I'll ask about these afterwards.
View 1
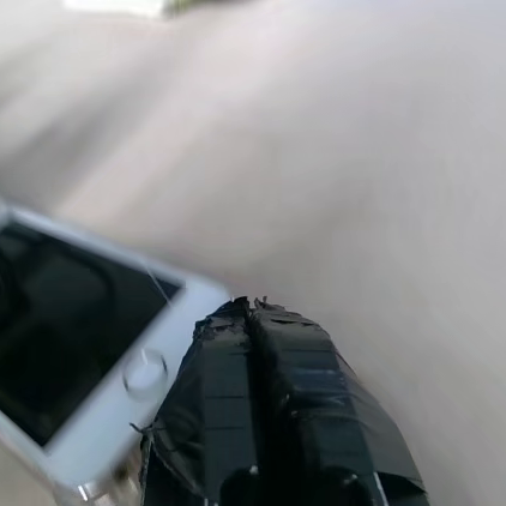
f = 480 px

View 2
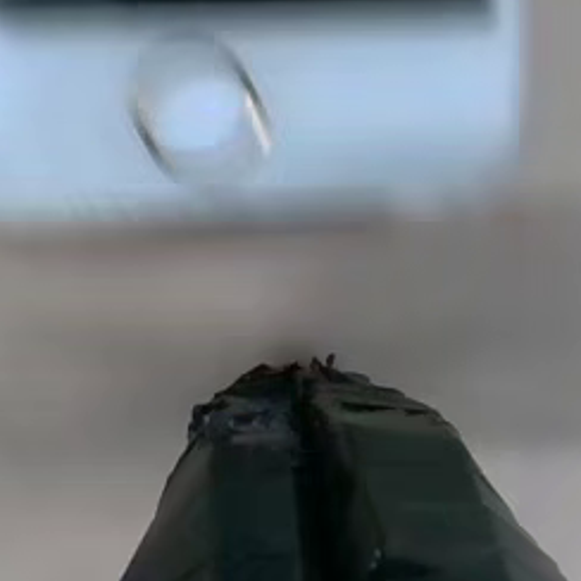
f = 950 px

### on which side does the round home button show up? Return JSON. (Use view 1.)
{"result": "left"}

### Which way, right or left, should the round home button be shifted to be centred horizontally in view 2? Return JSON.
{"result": "right"}

